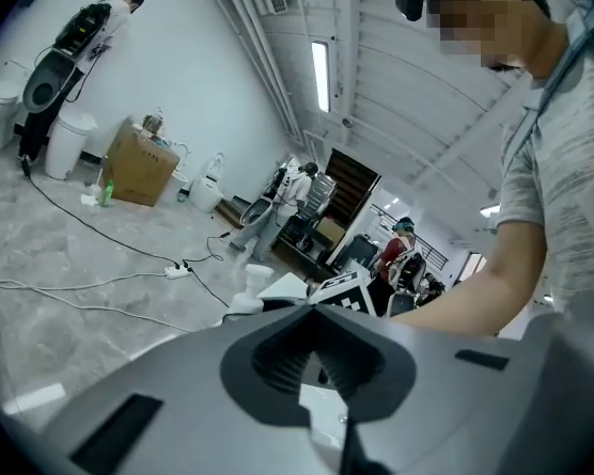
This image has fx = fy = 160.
far object the surface at [203, 179] vs the surface at [214, 293] = The surface at [203, 179]
distance camera to the surface at [296, 232] = 3.22 m
Euclidean the surface at [296, 232]–the surface at [203, 179] = 2.00 m
farthest of the surface at [433, 236] and the surface at [240, 145] = The surface at [433, 236]
proximity winner the surface at [250, 129] vs the surface at [212, 274] = The surface at [212, 274]
